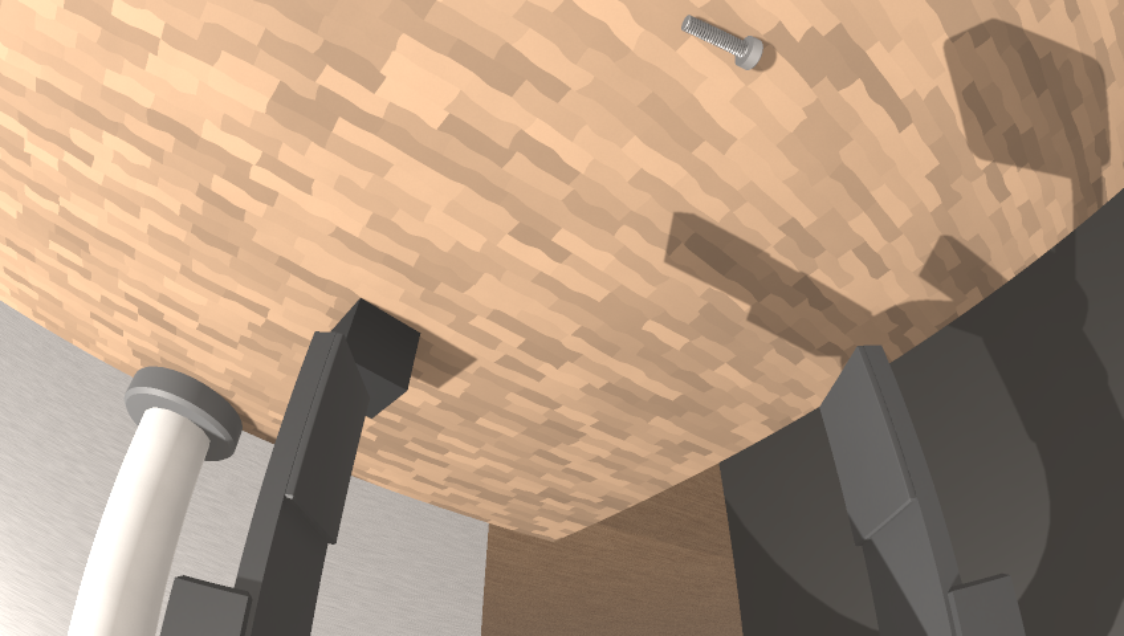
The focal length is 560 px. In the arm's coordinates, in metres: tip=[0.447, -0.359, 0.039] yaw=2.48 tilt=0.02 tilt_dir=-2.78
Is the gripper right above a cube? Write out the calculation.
Cube: at (379, 353)
Spot straight below the gripper: (589, 130)
Gap right in the image ≈ -0.090 m
Gap up in the image ≈ -0.098 m
Image right, in the arm's axes = (cos(yaw), sin(yaw)) = (cos(2.48), sin(2.48)) = (-0.789, 0.614)
Image up, in the arm's axes = (-sin(yaw), cos(yaw)) = (-0.614, -0.789)
Move = gap right · image right + gap up · image up = -0.090 · (-0.789, 0.614) + (-0.098) · (-0.614, -0.789) = (0.131, 0.022) m
Target = tip + move = (0.447, -0.359) + (0.131, 0.022) = (0.578, -0.337) m
Length of the move = √(0.131² + 0.022²) = 0.133 m
Lined up (within 0.02 m)? 0.133 ≥ 0.02, so no
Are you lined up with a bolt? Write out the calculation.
Bolt: at (728, 41)
Spot straight below the gripper: (589, 130)
Gap right in the image ≈ 0.042 m
Gap up in the image ≈ 0.040 m
Image right, in the arm's axes = (cos(yaw), sin(yaw)) = (cos(2.48), sin(2.48)) = (-0.789, 0.614)
Image up, in the arm's axes = (-sin(yaw), cos(yaw)) = (-0.614, -0.789)
Move = gap right · image right + gap up · image up = 0.042 · (-0.789, 0.614) + 0.040 · (-0.614, -0.789) = (-0.058, -0.006) m
Target = tip + move = (0.447, -0.359) + (-0.058, -0.006) = (0.389, -0.365) m
Length of the move = √((-0.058)² + (-0.006)²) = 0.058 m
Lined up (within 0.02 m)? 0.058 ≥ 0.02, so no
